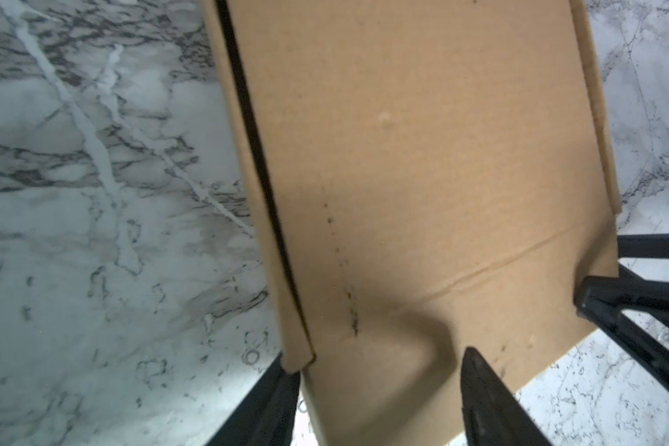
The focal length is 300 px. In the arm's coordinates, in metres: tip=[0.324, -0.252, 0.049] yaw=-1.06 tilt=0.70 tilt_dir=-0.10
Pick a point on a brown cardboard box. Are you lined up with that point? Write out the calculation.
Brown cardboard box: pixel (403, 45)
Spot straight below the gripper: (376, 367)
Error right in the image: about 0.005 m
Error up in the image: about 0.096 m
Image right, in the arm's axes = (cos(yaw), sin(yaw)) = (cos(-1.06), sin(-1.06)) = (0.489, -0.872)
Image up, in the arm's axes = (-sin(yaw), cos(yaw)) = (0.872, 0.489)
Move = error right * image right + error up * image up = 0.005 * (0.489, -0.872) + 0.096 * (0.872, 0.489) = (0.086, 0.043) m
Target = tip + move = (0.324, -0.252) + (0.086, 0.043) = (0.410, -0.209) m
Length of the move = sqrt(0.086^2 + 0.043^2) = 0.096 m
Lined up (within 0.02 m)? 0.096 >= 0.02, so no
